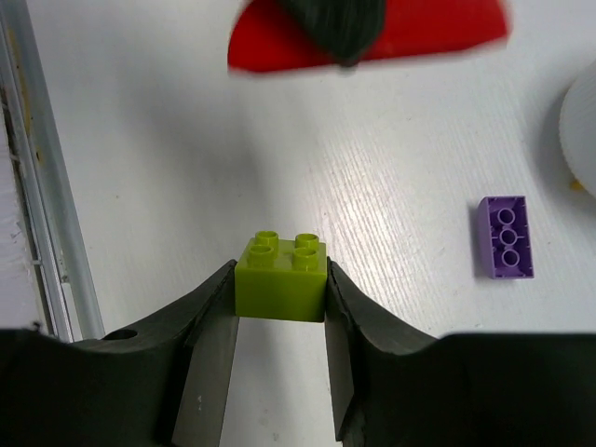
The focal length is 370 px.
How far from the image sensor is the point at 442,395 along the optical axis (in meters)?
0.036

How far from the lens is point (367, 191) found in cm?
30.4

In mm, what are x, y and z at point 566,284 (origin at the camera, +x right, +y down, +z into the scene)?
(218, 45, 293)

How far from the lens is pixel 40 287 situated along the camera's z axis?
0.292m

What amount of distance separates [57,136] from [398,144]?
0.293 meters

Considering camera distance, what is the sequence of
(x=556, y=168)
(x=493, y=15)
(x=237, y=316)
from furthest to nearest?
(x=556, y=168) > (x=237, y=316) > (x=493, y=15)

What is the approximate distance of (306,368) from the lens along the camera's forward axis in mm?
285

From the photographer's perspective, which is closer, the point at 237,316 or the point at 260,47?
the point at 260,47

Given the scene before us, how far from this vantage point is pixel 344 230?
300 millimetres

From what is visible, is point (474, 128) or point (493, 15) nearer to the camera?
point (493, 15)

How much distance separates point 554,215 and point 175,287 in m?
0.318

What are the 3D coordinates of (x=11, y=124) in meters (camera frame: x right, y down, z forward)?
(-0.250, -0.091, 0.314)

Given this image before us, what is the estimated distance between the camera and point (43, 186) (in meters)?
0.307

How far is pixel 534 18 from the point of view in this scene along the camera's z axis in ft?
1.071

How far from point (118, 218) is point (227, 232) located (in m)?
0.092

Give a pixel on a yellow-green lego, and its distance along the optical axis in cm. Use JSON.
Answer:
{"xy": [281, 279], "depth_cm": 12.3}

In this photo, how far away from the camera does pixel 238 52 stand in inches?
3.38

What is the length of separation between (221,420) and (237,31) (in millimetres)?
106
